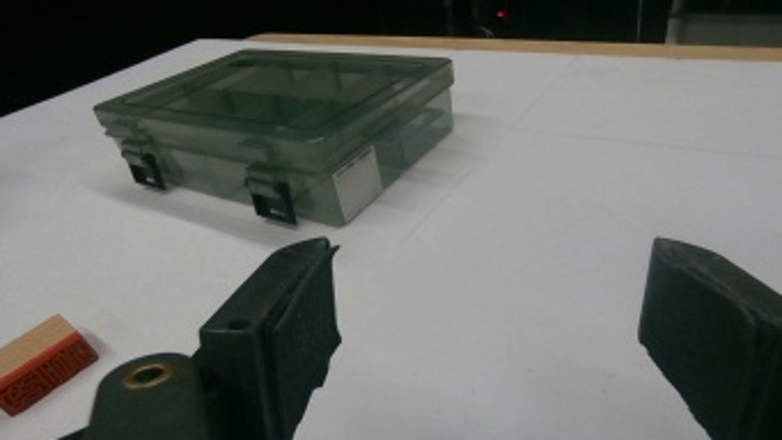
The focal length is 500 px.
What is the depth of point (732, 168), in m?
0.27
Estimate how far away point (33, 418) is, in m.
0.19
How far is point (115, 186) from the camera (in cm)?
33.6
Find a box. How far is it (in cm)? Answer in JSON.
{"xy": [285, 131], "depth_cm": 24.3}
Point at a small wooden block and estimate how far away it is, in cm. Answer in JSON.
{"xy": [40, 360], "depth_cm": 19.1}
